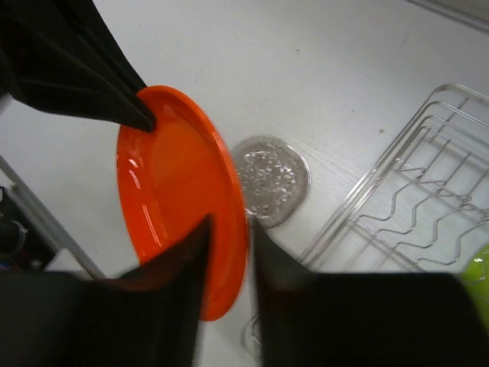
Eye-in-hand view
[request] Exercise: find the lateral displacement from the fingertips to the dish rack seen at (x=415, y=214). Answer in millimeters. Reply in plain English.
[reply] 250 millimeters right or so.
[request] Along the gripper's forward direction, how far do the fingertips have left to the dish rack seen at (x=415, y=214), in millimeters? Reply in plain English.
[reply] About 159 millimeters, forward only.
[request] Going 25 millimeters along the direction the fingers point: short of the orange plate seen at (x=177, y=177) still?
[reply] yep
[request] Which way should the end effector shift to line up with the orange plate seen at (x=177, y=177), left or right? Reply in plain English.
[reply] Easy: left.
